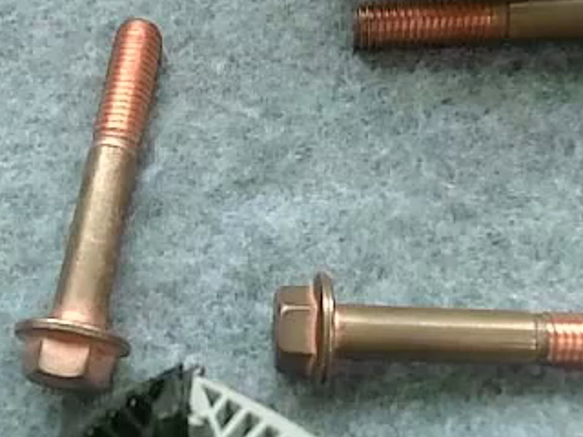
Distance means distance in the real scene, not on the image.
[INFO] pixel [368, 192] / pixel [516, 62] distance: 41 mm
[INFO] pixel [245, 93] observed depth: 169 mm
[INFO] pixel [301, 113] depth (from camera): 168 mm
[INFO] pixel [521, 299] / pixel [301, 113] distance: 56 mm
